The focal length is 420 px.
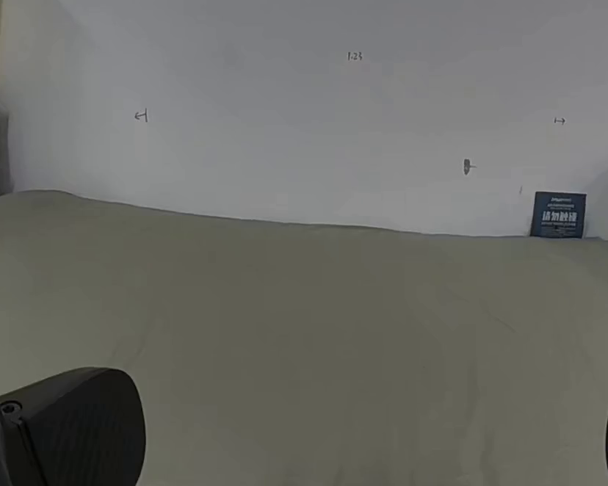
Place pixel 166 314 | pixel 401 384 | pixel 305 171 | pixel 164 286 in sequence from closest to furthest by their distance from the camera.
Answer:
pixel 401 384, pixel 166 314, pixel 164 286, pixel 305 171

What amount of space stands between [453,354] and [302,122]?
0.773 meters

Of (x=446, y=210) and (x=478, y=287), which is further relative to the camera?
(x=446, y=210)

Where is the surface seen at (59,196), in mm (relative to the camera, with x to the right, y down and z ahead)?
(-809, -119, 1241)

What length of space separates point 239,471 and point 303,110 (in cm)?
93.4

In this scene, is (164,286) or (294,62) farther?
(294,62)

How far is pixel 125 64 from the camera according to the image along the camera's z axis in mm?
1146

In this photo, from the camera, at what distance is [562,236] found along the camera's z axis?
1093 millimetres

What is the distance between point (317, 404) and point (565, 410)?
299 mm

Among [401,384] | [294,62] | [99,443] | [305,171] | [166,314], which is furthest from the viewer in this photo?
[305,171]

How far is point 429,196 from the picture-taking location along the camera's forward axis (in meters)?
1.125

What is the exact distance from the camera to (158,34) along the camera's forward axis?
1.101m

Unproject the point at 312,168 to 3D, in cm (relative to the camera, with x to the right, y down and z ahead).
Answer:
(2.2, -20.6, 115.3)

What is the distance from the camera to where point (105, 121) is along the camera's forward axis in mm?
1216

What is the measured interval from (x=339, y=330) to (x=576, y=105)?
94.2 cm

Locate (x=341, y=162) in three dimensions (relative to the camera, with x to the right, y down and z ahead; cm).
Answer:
(10.3, -22.1, 113.4)

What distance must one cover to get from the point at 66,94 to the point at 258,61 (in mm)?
692

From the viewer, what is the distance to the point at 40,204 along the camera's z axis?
114.4cm

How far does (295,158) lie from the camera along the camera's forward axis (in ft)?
3.777

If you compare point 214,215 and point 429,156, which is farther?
point 214,215

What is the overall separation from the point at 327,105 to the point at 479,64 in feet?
1.431

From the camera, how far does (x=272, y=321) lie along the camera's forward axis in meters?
0.654

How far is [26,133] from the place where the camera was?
1285mm
